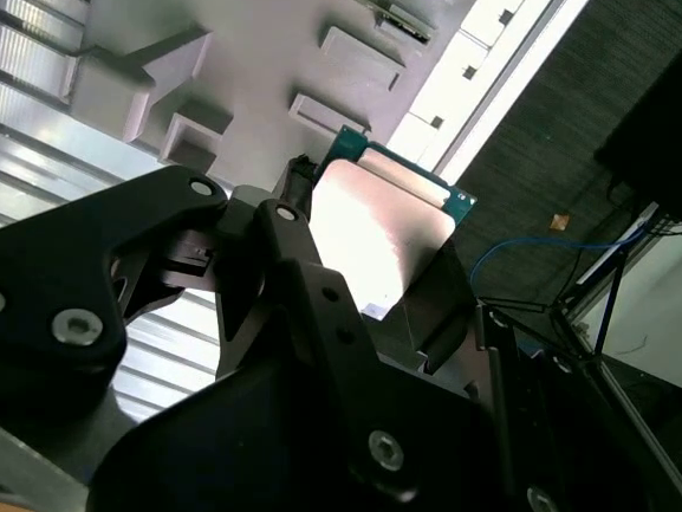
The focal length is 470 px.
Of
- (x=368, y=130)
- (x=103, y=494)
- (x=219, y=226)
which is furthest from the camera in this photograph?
(x=368, y=130)

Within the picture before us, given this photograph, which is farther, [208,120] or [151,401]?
[151,401]

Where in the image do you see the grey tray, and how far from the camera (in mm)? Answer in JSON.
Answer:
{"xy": [259, 44], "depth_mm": 308}

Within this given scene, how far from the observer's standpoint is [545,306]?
132.3 cm

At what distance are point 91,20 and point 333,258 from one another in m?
0.271

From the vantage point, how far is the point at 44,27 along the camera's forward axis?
306 mm

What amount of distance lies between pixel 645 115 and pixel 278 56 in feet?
3.784

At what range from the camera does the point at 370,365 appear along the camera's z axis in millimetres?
77

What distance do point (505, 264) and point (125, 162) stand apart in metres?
1.247

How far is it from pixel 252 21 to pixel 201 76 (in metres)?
0.051

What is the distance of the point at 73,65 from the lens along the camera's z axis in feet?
0.908

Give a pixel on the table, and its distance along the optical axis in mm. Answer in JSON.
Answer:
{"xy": [21, 115], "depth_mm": 336}

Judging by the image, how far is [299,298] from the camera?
3.33 inches

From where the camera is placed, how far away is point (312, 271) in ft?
0.302

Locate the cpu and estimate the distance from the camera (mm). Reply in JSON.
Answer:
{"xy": [382, 226], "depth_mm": 146}

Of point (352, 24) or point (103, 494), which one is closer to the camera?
point (103, 494)

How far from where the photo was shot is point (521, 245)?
1378 millimetres

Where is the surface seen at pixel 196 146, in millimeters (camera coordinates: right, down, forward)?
(-106, -81, 341)

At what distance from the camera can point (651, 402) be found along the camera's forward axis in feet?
5.449

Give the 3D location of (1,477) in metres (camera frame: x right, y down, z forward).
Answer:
(-0.044, 0.029, 0.059)
